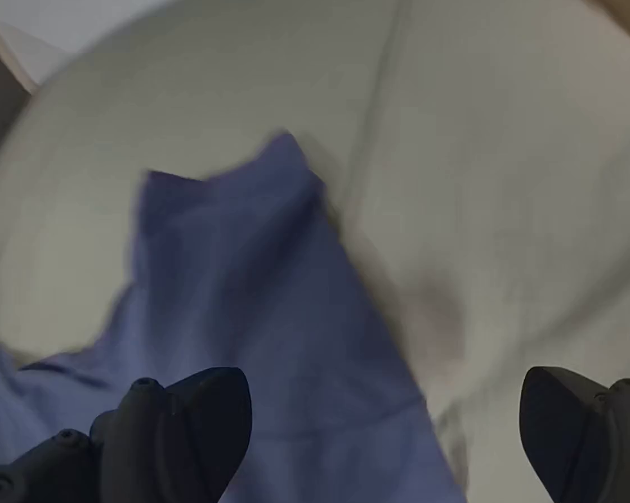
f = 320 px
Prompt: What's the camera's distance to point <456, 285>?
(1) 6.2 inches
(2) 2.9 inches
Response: 1

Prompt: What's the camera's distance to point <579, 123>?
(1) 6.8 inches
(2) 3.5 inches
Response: 1

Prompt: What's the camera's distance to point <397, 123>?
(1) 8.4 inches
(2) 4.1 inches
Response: 1

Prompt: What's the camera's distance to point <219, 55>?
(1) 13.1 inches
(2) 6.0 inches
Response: 1

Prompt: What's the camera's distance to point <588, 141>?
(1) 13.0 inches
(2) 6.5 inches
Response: 2

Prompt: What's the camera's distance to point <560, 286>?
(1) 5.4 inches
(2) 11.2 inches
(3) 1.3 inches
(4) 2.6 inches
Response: 1

